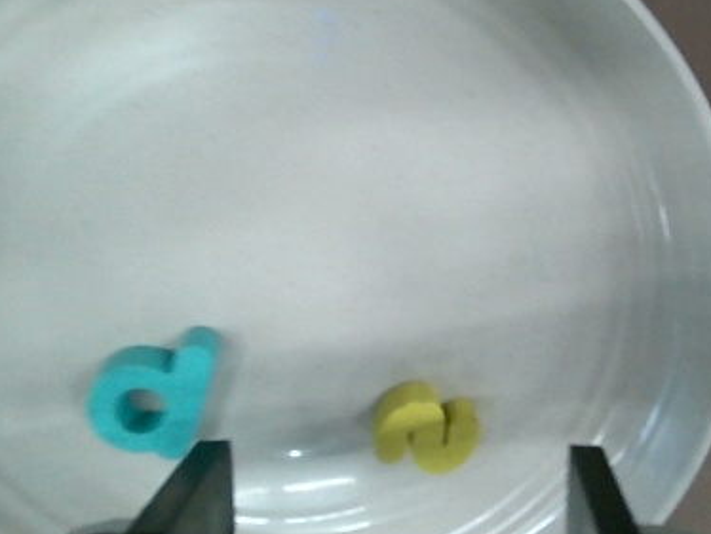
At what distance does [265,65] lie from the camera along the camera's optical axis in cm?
14.6

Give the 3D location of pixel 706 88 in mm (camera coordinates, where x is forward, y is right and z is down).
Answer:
(151, 77, -39)

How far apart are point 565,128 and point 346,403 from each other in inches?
3.26

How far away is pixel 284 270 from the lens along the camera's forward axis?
16.6cm

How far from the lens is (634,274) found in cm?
15.7

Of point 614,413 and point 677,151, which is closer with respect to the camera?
point 677,151

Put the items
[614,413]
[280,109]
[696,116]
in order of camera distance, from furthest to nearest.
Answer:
1. [614,413]
2. [280,109]
3. [696,116]

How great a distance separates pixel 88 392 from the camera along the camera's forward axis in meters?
0.179

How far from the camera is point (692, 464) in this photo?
0.535 ft

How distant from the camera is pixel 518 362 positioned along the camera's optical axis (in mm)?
174

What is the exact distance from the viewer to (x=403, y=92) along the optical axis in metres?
0.148

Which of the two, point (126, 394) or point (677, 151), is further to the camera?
point (126, 394)

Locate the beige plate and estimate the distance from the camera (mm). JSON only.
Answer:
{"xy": [639, 92], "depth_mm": 133}

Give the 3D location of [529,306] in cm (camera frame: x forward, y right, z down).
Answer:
(16.8, 4.0, 0.9)

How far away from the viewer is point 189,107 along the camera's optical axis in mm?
150

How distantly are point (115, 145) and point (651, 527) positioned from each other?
0.136 meters

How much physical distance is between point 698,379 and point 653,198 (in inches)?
1.72

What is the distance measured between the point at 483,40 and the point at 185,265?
3.13 inches
